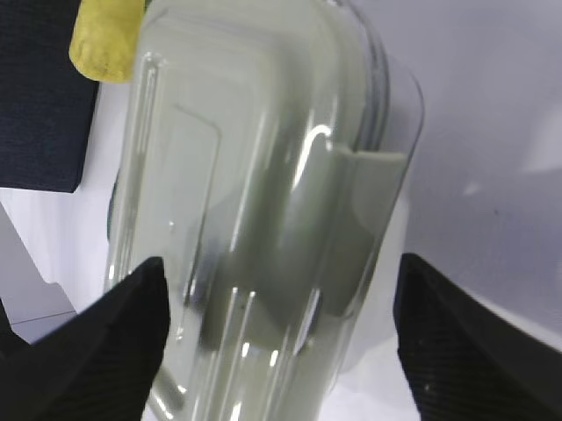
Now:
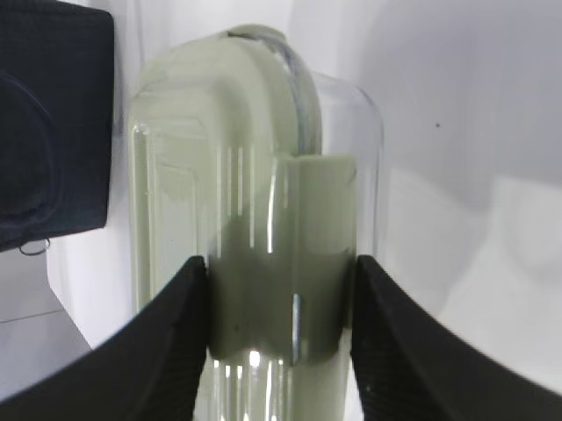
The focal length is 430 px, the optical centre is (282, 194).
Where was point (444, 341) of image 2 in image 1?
on the gripper
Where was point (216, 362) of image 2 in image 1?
moved
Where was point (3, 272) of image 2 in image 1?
out of view
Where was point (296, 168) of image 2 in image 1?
moved
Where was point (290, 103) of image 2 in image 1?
moved
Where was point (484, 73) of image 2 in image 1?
out of view
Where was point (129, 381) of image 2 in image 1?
on the gripper
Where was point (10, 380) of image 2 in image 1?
out of view
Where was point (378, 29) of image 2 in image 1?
out of view
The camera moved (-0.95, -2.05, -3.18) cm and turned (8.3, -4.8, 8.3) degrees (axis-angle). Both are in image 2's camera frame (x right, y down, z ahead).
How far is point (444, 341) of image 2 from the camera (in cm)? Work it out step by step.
In image 1: it moves with the camera, so can't triangulate
Depth ≈ 7.7 cm
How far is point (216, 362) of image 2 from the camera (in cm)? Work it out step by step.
In image 1: it moved, so can't triangulate
Depth ≈ 10.8 cm
